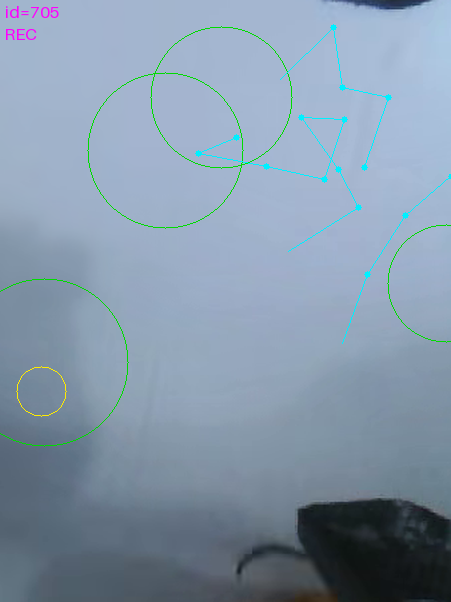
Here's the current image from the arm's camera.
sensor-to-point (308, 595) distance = 30.4 cm
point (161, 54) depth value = 28.8 cm
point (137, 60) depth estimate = 28.9 cm
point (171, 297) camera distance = 29.6 cm
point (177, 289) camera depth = 29.6 cm
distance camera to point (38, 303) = 29.6 cm
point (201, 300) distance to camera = 29.6 cm
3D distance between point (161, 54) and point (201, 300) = 10.8 cm
